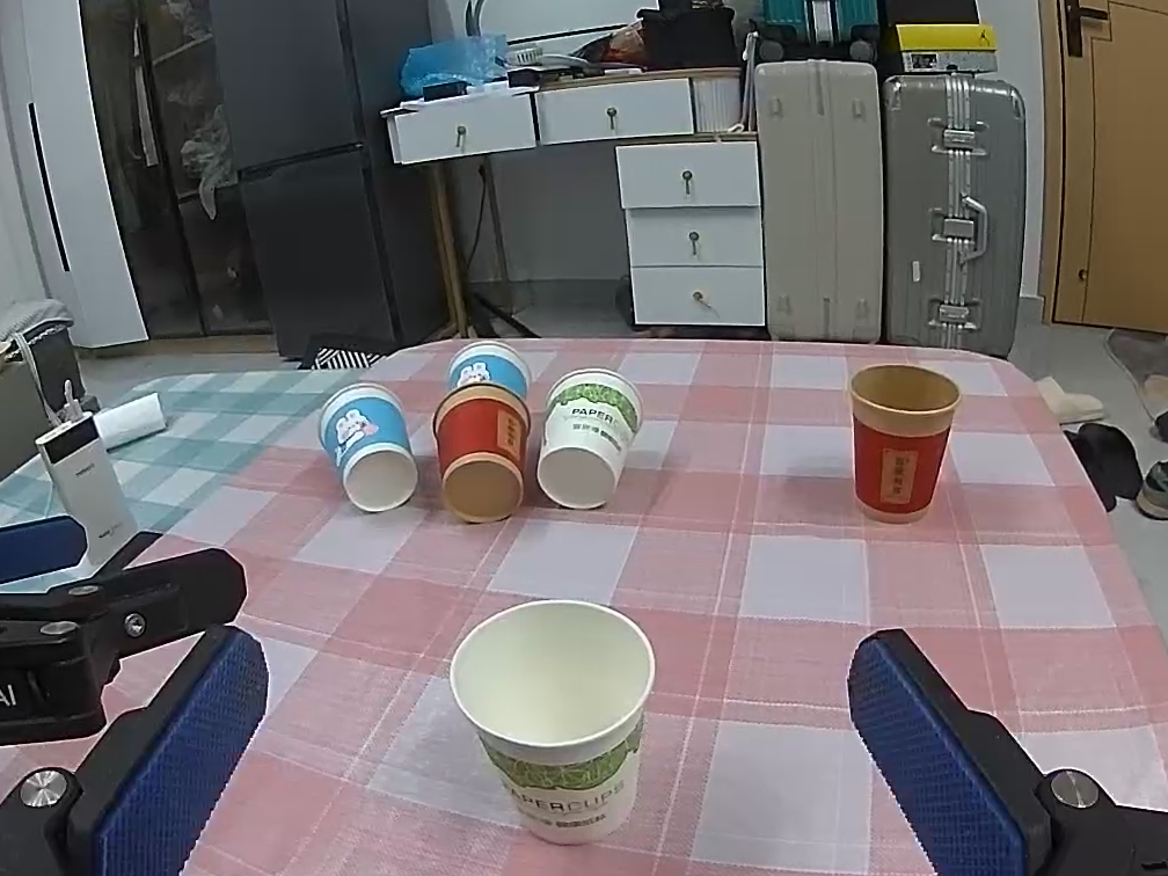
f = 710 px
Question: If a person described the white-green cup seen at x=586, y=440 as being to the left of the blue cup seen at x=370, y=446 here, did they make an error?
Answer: yes

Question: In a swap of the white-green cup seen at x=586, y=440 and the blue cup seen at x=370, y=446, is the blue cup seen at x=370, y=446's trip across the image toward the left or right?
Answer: right

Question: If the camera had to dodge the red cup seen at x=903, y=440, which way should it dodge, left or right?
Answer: left

